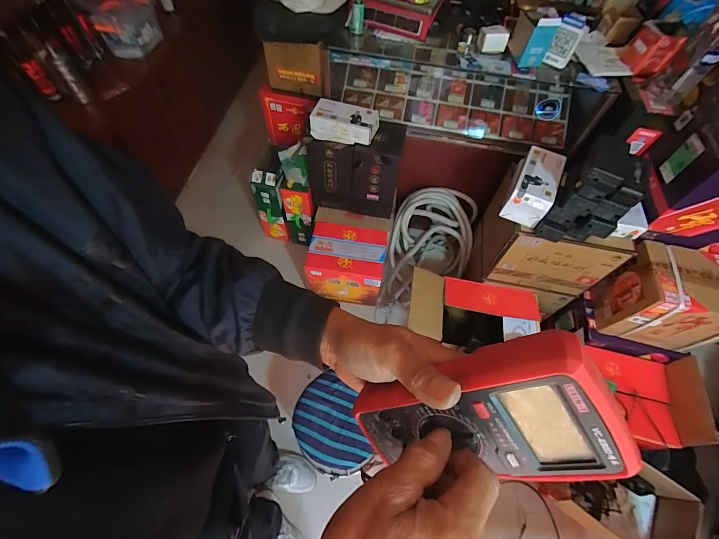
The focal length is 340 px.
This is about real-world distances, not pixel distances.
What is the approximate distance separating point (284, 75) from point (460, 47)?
640 millimetres

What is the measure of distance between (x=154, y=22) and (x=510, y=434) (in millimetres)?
1926

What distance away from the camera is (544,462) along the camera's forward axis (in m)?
0.225

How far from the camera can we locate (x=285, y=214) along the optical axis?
1.559m

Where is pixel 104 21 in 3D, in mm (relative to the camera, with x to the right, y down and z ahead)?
(-961, -938, 1268)

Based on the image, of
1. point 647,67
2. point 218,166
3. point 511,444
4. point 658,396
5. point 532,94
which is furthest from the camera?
point 218,166

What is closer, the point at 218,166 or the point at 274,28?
the point at 274,28

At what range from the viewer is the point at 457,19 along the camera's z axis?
1.270 m

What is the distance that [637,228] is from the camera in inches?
40.87

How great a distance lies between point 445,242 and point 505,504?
112.7 cm

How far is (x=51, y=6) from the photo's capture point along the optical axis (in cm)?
114.6

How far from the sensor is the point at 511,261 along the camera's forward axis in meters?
1.232

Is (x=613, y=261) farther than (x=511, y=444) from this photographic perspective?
Yes

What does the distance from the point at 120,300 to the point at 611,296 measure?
142.9 cm

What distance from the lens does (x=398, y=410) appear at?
0.261m

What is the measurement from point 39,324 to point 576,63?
4.870ft

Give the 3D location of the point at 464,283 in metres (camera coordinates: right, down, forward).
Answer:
(0.429, 0.059, 1.369)

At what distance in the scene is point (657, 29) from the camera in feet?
3.314

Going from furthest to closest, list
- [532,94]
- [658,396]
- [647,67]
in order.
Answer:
[532,94]
[658,396]
[647,67]

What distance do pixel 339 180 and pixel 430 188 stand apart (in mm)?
454

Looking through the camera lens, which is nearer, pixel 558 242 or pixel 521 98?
pixel 558 242

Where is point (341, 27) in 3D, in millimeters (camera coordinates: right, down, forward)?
(-62, -854, 1186)

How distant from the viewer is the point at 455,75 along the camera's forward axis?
1.344 metres
